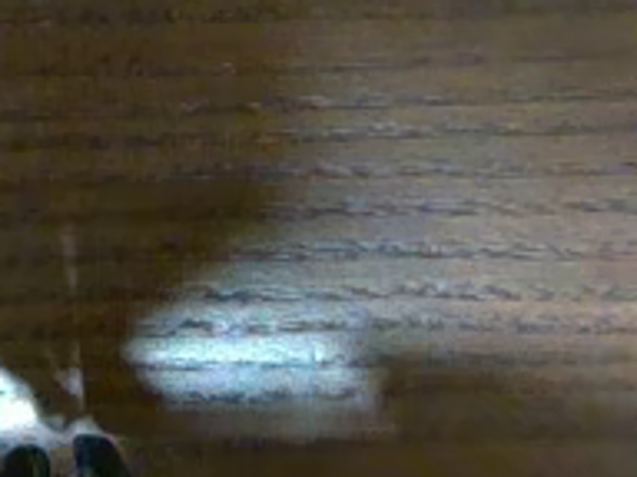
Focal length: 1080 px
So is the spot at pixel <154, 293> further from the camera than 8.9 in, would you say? No.
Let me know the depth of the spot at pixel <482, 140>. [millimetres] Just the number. 100
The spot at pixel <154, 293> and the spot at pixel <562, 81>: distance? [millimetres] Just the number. 40
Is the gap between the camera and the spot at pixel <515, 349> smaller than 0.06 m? No.
